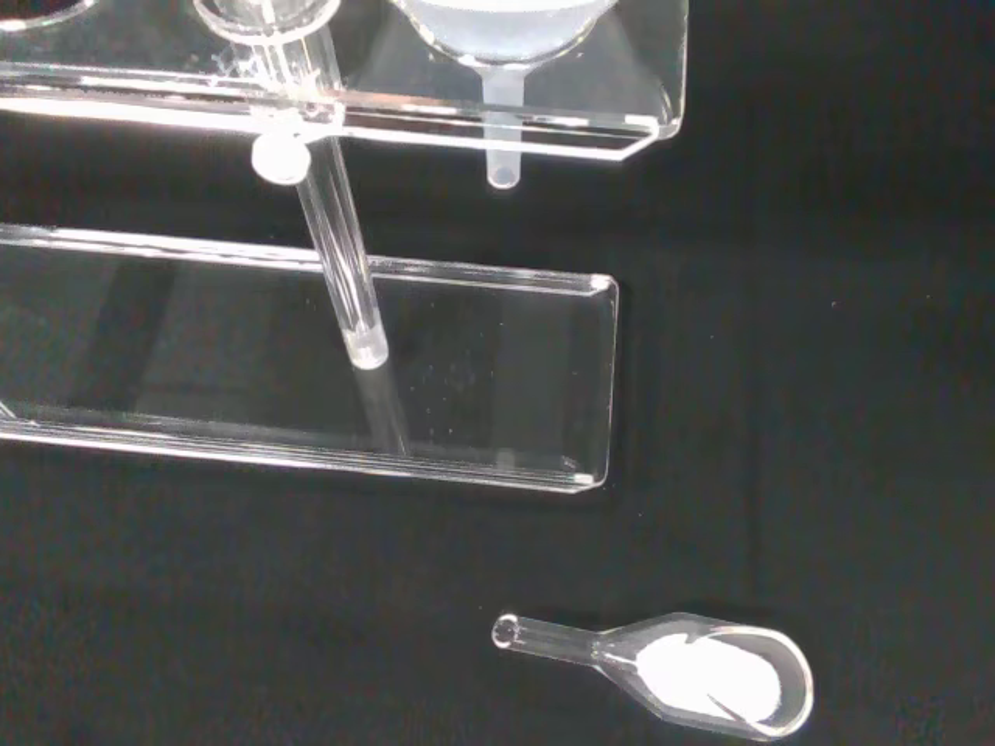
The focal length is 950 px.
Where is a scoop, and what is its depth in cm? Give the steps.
Pixel: (709, 675)
Opposite edges: (492, 628), (812, 695)
Apparent size = √((812 − 492)² + (695 − 628)²) = 327 px
Actual size ≈ 10.8 cm
Depth = focal length × actual size ÷ apparent size = 950 × 10.8 ÷ 327 = 31.4 cm
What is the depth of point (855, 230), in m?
0.417
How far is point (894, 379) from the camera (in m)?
0.382
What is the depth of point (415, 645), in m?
0.332
